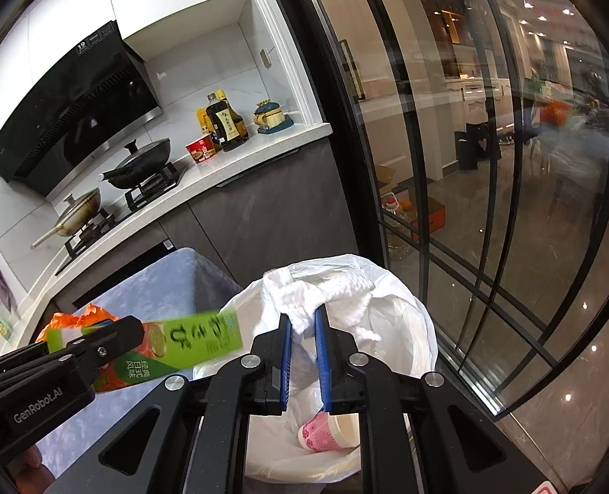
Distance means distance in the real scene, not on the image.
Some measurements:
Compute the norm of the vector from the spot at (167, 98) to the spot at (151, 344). 129.8 cm
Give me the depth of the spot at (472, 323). 56.7 cm
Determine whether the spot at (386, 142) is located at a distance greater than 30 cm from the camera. yes
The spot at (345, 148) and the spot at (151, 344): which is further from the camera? the spot at (345, 148)
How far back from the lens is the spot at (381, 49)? 40.4 cm
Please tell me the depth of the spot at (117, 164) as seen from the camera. 98.4 cm
